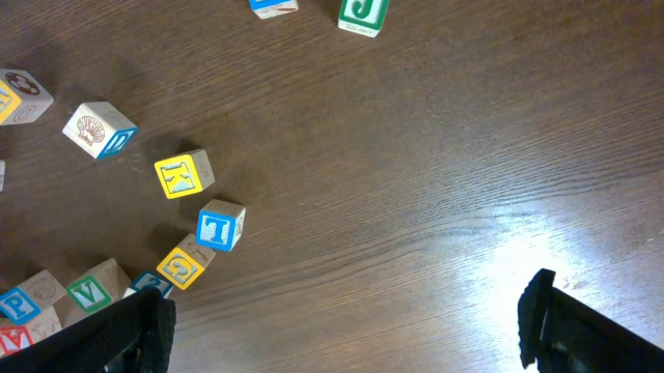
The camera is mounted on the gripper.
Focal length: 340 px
What distance separates the point at (x=632, y=39) from the camera? In metres, please. -> 0.261
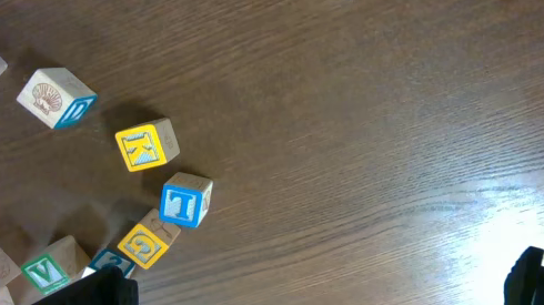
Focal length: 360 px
What distance separates the point at (x=262, y=225) from the camera? In metres, please. -> 0.312
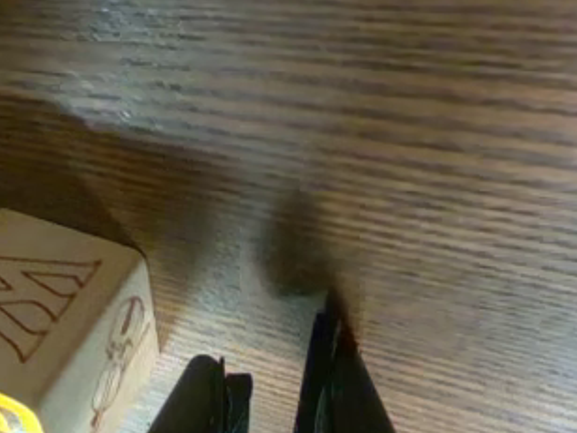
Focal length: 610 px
What distance separates the point at (x=403, y=60) from the camera? In metres, please. -> 0.064
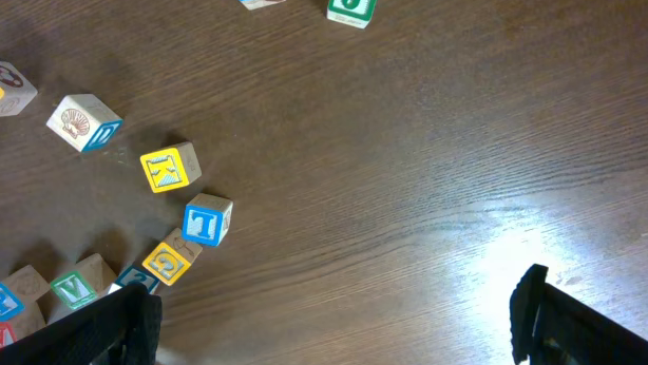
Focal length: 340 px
What distance separates the point at (x=346, y=337) from the camera? In metres, please. -> 0.339
